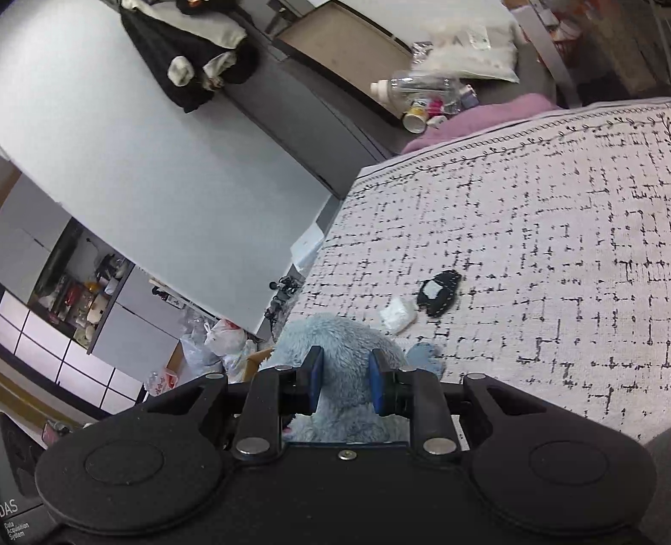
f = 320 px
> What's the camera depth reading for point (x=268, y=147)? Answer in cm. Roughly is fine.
157 cm
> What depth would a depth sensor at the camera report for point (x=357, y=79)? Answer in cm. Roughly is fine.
71 cm
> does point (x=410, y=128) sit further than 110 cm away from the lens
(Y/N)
N
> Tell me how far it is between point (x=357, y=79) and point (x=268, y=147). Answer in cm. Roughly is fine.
97 cm
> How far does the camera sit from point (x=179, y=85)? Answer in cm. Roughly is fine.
99 cm
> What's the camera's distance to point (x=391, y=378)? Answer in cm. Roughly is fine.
10 cm
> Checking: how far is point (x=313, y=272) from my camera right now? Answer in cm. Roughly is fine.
65 cm
